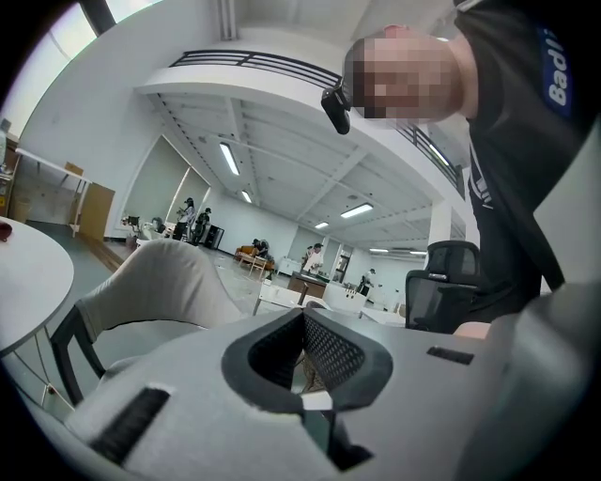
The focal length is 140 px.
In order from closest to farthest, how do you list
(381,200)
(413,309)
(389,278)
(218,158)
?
(413,309) < (381,200) < (218,158) < (389,278)

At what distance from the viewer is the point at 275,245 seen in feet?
15.736

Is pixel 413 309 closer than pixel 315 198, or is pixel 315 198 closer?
pixel 413 309

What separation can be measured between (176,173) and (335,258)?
5634mm

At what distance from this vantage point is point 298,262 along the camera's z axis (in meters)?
4.747

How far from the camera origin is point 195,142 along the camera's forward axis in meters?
2.764

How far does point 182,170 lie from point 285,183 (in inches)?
124.94

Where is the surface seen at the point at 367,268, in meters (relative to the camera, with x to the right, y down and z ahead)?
(2.363, 0.976, 4.676)

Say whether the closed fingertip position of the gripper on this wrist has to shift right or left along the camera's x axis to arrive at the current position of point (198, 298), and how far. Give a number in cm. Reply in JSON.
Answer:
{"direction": "left", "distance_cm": 35.1}

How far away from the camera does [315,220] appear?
184.39 inches

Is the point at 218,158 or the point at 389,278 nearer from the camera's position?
the point at 218,158

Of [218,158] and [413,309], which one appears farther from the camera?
[218,158]

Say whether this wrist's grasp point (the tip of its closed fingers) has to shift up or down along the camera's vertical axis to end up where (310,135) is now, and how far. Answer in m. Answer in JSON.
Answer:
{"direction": "up", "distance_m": 1.661}

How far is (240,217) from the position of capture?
4746 millimetres

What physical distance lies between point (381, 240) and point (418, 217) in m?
1.958

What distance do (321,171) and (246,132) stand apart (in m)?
1.632

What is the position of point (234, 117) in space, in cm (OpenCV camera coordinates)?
(-98.1, -182.0, 159.1)

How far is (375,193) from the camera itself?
106.81 inches

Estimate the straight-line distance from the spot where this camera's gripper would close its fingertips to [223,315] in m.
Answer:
0.435

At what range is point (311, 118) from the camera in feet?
4.261

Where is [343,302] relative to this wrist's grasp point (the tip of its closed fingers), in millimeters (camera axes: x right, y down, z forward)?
(1252, 1768, 3797)

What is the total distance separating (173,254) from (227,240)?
481.4 cm

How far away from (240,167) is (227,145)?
136.7cm

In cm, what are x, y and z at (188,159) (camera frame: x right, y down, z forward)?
(-324.9, -236.1, 312.6)

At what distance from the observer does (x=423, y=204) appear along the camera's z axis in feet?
7.461

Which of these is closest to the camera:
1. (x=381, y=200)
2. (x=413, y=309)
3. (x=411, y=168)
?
(x=413, y=309)

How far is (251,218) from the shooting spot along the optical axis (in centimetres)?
477.7
